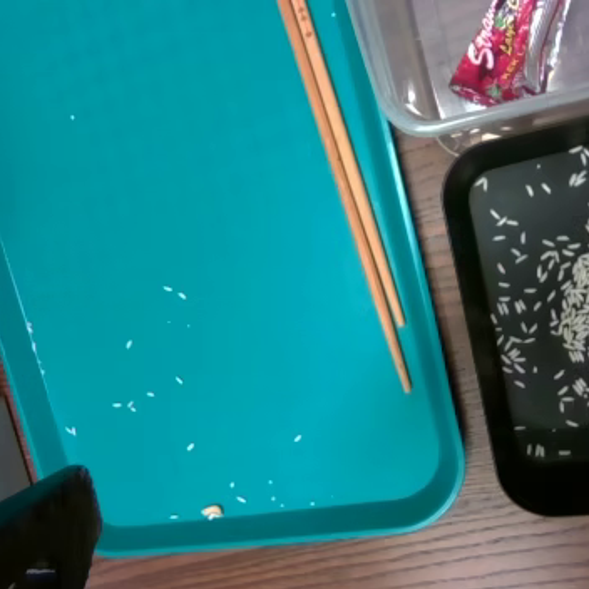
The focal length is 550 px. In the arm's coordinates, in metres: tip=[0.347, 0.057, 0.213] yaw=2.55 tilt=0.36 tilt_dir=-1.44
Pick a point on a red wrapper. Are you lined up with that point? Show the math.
Red wrapper: pixel (504, 66)
Spot straight below the gripper: (448, 301)
Offset right in the picture ≈ 0.024 m
Offset up in the picture ≈ 0.119 m
Picture right, in the arm's axes = (cos(yaw), sin(yaw)) = (cos(2.55), sin(2.55)) = (-0.830, 0.558)
Picture up, in the arm's axes = (-sin(yaw), cos(yaw)) = (-0.558, -0.830)
Move = offset right × picture right + offset up × picture up = 0.024 × (-0.830, 0.558) + 0.119 × (-0.558, -0.830) = (-0.086, -0.085) m
New position = tip + move = (0.347, 0.057) + (-0.086, -0.085) = (0.261, -0.028) m
Length of the move = √((-0.086)² + (-0.085)²) = 0.121 m
Lined up (within 0.02 m)? 0.121 ≥ 0.02, so no
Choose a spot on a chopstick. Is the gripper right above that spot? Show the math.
Chopstick: pixel (300, 34)
Spot straight below the gripper: (448, 301)
Offset right in the picture ≈ -0.085 m
Offset up in the picture ≈ 0.145 m
Picture right, in the arm's axes = (cos(yaw), sin(yaw)) = (cos(2.55), sin(2.55)) = (-0.830, 0.558)
Picture up, in the arm's axes = (-sin(yaw), cos(yaw)) = (-0.558, -0.830)
Move = offset right × picture right + offset up × picture up = -0.085 × (-0.830, 0.558) + 0.145 × (-0.558, -0.830) = (-0.010, -0.168) m
New position = tip + move = (0.347, 0.057) + (-0.010, -0.168) = (0.337, -0.111) m
Length of the move = √((-0.010)² + (-0.168)²) = 0.168 m
Lined up (within 0.02 m)? 0.168 ≥ 0.02, so no
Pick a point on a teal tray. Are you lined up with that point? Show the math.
Teal tray: pixel (117, 114)
Spot straight below the gripper: (448, 301)
Offset right in the picture ≈ -0.209 m
Offset up in the picture ≈ 0.108 m
Picture right, in the arm's axes = (cos(yaw), sin(yaw)) = (cos(2.55), sin(2.55)) = (-0.830, 0.558)
Picture up, in the arm's axes = (-sin(yaw), cos(yaw)) = (-0.558, -0.830)
Move = offset right × picture right + offset up × picture up = -0.209 × (-0.830, 0.558) + 0.108 × (-0.558, -0.830) = (0.113, -0.206) m
New position = tip + move = (0.347, 0.057) + (0.113, -0.206) = (0.460, -0.149) m
Length of the move = √(0.113² + (-0.206)²) = 0.235 m
Lined up (within 0.02 m)? 0.235 ≥ 0.02, so no
